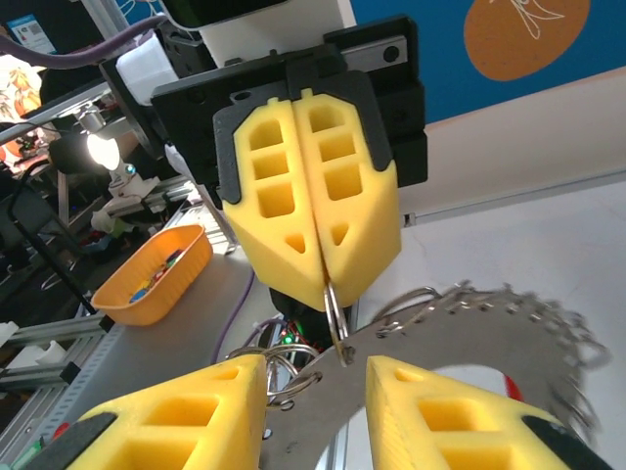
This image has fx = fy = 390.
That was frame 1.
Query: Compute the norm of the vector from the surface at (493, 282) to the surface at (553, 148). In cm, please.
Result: About 31.0 cm, straight-line.
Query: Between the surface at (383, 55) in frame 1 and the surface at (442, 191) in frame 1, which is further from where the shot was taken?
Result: That's the surface at (442, 191) in frame 1.
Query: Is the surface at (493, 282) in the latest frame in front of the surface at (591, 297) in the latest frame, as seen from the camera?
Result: No
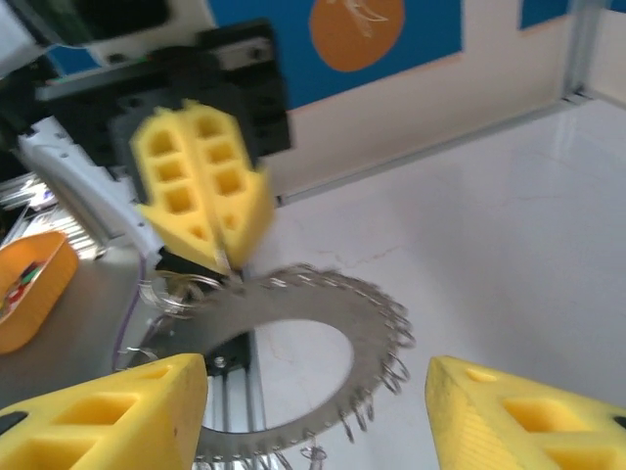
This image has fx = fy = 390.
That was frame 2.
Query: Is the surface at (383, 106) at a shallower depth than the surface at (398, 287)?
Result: No
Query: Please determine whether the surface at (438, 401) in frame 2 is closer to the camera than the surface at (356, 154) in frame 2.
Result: Yes
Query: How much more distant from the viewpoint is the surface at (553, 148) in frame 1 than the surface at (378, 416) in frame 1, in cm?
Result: I'd say 56.7 cm.
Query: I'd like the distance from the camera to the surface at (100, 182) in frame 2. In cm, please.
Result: Estimated at 43.1 cm.
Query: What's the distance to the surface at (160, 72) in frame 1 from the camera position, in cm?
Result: Roughly 34.5 cm.
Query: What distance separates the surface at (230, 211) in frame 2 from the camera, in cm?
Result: Approximately 14.4 cm.
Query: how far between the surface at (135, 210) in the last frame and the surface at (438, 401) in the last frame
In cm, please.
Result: Estimated: 42.7 cm.
